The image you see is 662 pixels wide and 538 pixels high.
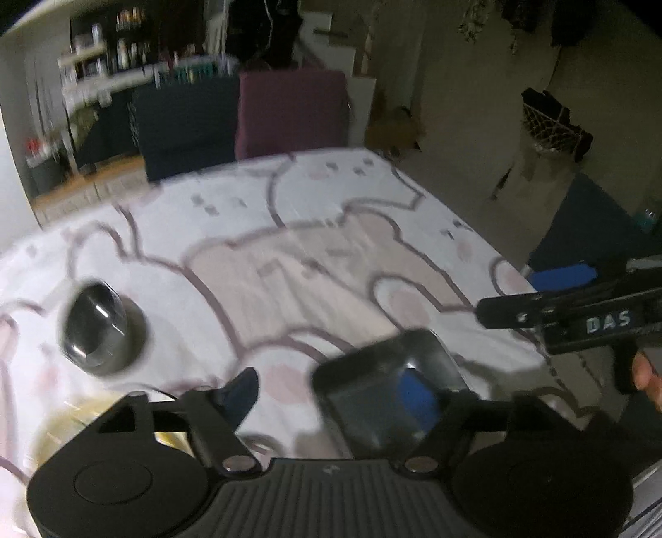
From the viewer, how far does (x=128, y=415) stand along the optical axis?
7.8cm

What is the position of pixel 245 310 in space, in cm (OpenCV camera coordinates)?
(-9.6, 0.9, 34.4)

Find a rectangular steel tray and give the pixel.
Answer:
(372, 397)

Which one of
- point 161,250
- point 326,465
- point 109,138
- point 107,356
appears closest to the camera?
point 326,465

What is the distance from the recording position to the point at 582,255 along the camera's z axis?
869mm

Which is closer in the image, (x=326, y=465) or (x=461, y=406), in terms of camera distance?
(x=326, y=465)

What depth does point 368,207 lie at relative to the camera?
504 mm

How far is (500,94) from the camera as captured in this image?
70.02 inches

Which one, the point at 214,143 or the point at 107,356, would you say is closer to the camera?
the point at 107,356

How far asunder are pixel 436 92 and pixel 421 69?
1.054 ft

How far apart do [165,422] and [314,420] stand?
210 mm

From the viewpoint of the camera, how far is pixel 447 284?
40.9 cm

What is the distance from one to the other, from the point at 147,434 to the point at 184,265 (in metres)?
0.353

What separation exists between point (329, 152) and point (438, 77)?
255.0cm

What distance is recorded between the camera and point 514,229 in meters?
2.025

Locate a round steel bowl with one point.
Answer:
[99,331]

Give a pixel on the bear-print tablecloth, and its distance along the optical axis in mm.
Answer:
[290,257], 405 mm

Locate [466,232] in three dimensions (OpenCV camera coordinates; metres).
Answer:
(0.239, -0.122, 0.497)

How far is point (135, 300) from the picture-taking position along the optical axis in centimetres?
33.0

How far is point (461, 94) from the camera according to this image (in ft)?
6.855
